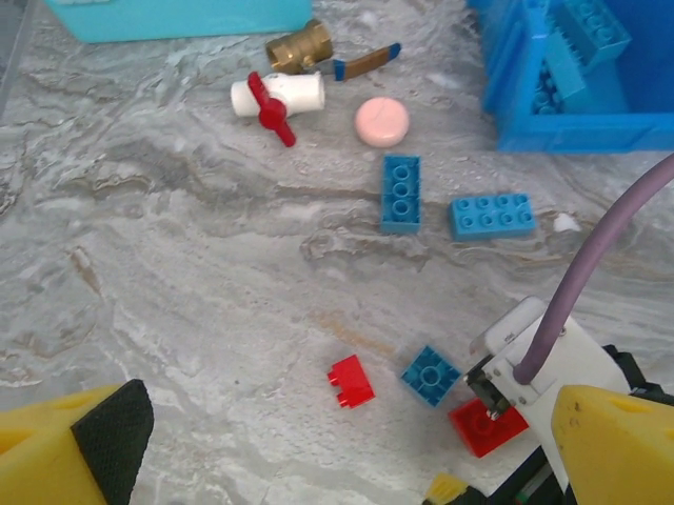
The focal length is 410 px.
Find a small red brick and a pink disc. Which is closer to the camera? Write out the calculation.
Small red brick: pixel (350, 381), depth ~ 28.0 cm
Pink disc: pixel (381, 121), depth ~ 36.7 cm
Compare the depths: 28.0 < 36.7
Closer to the camera: small red brick
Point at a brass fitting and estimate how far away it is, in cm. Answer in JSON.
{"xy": [298, 45], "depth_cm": 38.2}
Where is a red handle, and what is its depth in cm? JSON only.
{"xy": [272, 114], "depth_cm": 34.5}
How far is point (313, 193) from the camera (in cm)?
36.6
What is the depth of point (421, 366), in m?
0.296
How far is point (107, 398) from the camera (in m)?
0.081
